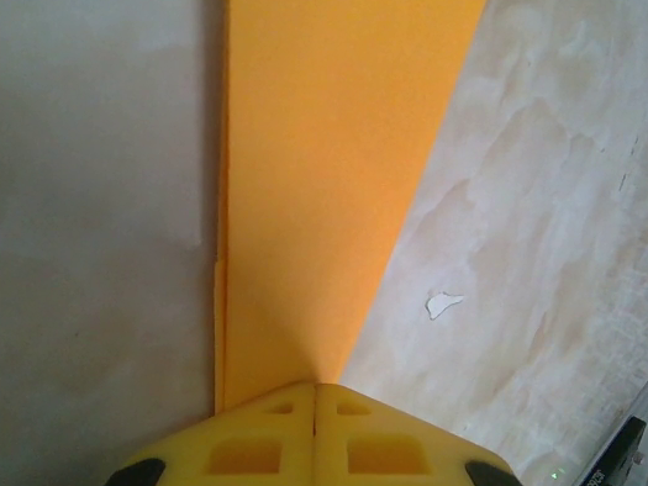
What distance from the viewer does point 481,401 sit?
15.9 centimetres

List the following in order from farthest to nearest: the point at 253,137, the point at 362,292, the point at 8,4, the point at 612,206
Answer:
the point at 612,206
the point at 362,292
the point at 253,137
the point at 8,4

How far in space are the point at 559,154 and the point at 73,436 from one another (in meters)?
0.14

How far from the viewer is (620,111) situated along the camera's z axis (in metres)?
0.16

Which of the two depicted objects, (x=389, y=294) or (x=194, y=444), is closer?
(x=194, y=444)

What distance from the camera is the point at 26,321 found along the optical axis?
54 millimetres

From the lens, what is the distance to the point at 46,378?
0.06m

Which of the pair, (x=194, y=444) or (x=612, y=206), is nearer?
(x=194, y=444)

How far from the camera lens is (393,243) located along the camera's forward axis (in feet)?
0.31

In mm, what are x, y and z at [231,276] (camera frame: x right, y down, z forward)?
(-13, 5, 70)

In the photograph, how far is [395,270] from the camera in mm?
101

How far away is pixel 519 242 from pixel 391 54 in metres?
0.08

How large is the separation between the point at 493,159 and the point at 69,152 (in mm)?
92

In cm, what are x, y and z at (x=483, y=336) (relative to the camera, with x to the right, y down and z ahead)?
(4.6, 2.7, 14.3)

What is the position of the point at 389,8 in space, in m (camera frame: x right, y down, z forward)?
(0.010, -0.036, 0.074)

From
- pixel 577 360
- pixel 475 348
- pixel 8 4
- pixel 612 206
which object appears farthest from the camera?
pixel 577 360

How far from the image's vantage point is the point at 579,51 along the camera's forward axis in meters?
0.13

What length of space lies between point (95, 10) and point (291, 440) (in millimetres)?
60

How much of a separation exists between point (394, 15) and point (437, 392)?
3.88 inches

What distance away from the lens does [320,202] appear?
7.8 centimetres

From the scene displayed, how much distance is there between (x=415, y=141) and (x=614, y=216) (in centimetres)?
14.1

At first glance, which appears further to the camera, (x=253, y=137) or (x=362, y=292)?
(x=362, y=292)

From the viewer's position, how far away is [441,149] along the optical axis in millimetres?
98
